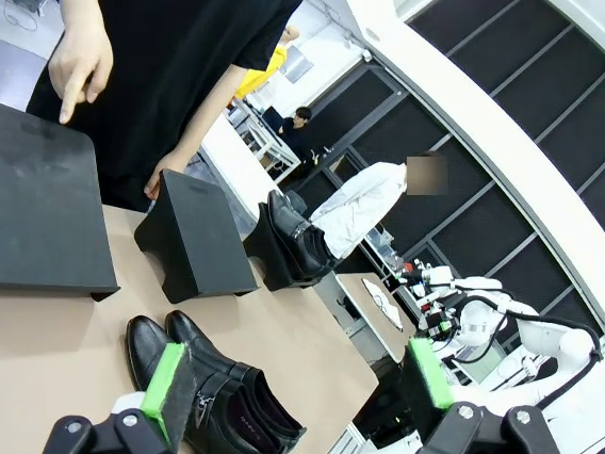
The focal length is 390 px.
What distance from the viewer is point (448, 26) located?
13.450 ft

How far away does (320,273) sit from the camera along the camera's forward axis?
103.4 cm

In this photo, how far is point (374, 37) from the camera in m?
4.45

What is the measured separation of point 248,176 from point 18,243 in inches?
50.55

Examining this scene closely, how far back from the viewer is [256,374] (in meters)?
0.50

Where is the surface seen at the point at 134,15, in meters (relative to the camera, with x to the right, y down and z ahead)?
(-0.284, -0.364, 0.548)

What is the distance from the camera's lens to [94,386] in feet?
1.25

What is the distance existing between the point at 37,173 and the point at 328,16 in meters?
5.08

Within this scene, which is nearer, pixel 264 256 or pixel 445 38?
pixel 264 256

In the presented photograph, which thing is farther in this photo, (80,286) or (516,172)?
(516,172)

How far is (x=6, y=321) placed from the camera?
334 mm

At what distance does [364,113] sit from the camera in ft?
15.36

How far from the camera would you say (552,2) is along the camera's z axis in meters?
3.46

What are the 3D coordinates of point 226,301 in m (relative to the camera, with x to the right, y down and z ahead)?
(-0.158, 0.153, 0.781)

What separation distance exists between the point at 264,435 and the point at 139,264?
36.3 cm

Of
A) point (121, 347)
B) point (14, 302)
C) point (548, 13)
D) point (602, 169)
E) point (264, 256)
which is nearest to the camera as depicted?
point (14, 302)

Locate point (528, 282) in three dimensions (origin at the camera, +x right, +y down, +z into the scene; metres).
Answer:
(2.431, 0.579, 3.629)

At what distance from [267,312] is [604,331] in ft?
13.21

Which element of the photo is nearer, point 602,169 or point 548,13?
point 602,169

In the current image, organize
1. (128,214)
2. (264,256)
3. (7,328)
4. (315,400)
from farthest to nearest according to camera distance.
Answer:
(264,256)
(315,400)
(128,214)
(7,328)

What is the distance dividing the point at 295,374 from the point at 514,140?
12.746ft

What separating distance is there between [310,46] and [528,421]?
205.92 inches

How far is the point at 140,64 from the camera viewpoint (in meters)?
0.61
